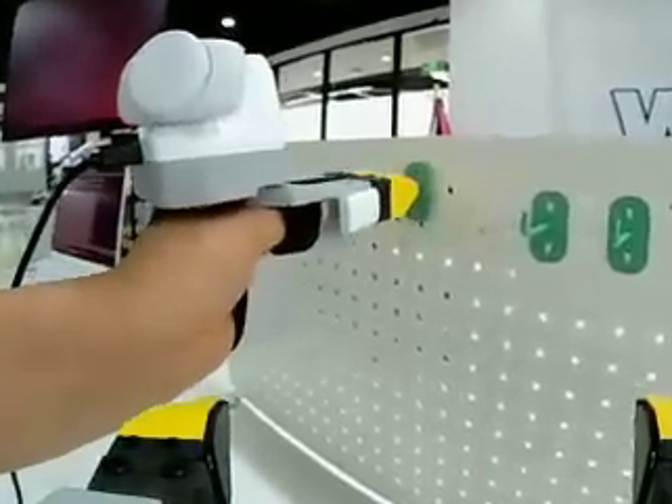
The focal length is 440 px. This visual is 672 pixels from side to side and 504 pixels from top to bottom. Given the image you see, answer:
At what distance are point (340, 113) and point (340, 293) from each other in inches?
175.53

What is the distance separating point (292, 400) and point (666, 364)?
0.422 meters

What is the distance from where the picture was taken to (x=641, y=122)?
200.5 centimetres

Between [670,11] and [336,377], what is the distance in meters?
2.707

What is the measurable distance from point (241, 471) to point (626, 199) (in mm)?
489

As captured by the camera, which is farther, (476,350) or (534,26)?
(534,26)

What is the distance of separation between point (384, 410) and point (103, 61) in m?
0.772

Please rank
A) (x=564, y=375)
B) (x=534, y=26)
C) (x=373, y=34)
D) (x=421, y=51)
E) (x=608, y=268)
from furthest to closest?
(x=373, y=34)
(x=421, y=51)
(x=534, y=26)
(x=564, y=375)
(x=608, y=268)

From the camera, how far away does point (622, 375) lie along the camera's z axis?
0.221m

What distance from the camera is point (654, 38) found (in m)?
1.833

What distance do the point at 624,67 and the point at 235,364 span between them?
8.488 feet

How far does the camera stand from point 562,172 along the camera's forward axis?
0.235m

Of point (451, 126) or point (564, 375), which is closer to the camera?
point (564, 375)

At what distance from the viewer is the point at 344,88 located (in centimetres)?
453.6

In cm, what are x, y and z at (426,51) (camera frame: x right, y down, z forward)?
(77.2, -182.6, 367.1)

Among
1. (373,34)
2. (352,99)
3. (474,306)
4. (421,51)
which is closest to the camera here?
(474,306)

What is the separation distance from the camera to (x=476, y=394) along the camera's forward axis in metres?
0.310

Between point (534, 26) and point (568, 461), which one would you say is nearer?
point (568, 461)

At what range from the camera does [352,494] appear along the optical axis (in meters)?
0.441

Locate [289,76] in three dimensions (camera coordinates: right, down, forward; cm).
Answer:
(-64.2, -216.6, 524.2)

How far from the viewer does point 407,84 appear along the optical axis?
3892 millimetres

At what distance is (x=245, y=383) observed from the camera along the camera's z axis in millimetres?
626

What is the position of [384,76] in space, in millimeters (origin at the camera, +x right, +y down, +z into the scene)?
(433, -1718, 4086)
